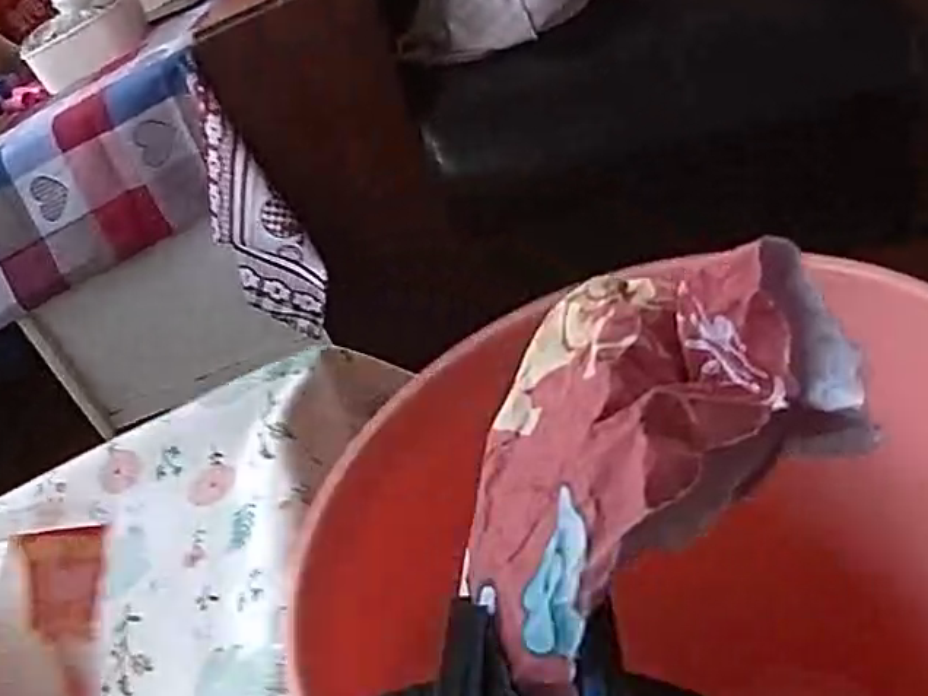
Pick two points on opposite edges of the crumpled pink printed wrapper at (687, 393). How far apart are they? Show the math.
Real span ≈ 6.2 cm
Edge pixels: (487, 595), (805, 275)
Span in the image = √((805 - 487)² + (595 - 275)²) = 451 px
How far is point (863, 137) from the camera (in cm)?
95.2
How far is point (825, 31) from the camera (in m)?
0.886
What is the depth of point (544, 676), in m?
0.106
